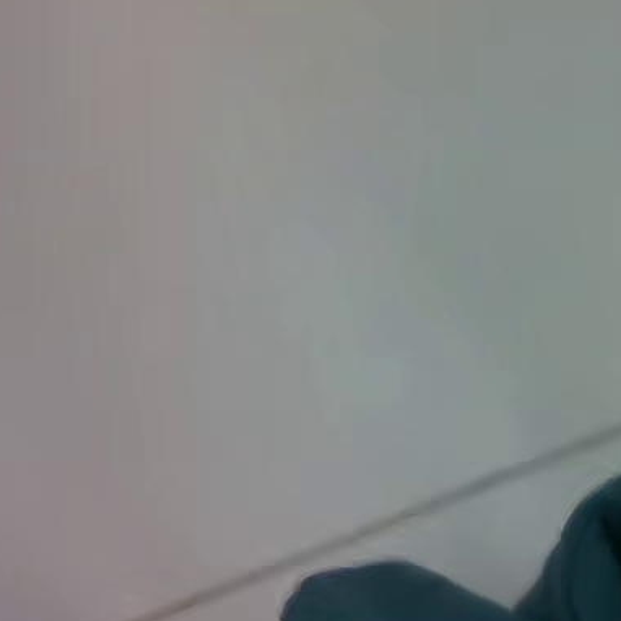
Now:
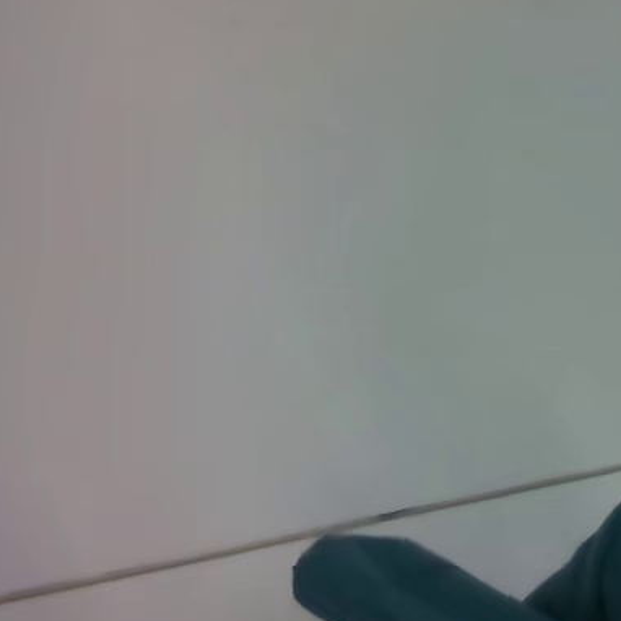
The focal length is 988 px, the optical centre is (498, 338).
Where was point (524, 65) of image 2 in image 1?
[547, 16]
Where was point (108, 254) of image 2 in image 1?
[194, 285]
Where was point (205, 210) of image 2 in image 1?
[271, 227]
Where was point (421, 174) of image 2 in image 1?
[463, 149]
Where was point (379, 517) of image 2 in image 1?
[474, 485]
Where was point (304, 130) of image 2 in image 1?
[348, 131]
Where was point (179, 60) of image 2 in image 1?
[223, 89]
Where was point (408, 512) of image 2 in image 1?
[500, 477]
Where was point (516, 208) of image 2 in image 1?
[559, 163]
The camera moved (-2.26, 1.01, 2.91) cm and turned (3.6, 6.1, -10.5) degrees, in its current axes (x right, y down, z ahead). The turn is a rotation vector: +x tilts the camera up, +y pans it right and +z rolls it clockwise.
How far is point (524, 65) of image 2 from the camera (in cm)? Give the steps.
In image 1: (547, 16)
Lens distortion: small
Without the rotation = (547, 16) rotated by (-3.6, -6.1, 10.5) degrees = (493, 88)
Shift in x = 493 - 524 = -31 px
Pixels from centre = 493 - 498 = -5 px
Depth = (focal length × move right - pixels from centre × move ahead) / shift = (988 × (-2.26) - (-5) × 2.91) / (-31) = (-2232.88 - (-14.55)) / (-31) = -2218.33 / (-31) = 71.6 cm
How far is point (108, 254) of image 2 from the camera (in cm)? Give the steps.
In image 1: (194, 285)
Lens distortion: small
Without the rotation = (194, 285) rotated by (-3.6, -6.1, 10.5) degrees = (86, 280)
Shift in y = 280 - 254 = 26 px
Pixels from centre = 280 - 338 = -58 px
Depth = (focal length × move down - pixels from centre × move ahead) / shift = (988 × 1.01 - (-58) × 2.91) / 26 = (997.88 - (-168.78)) / 26 = 1166.66 / 26 = 44.9 cm
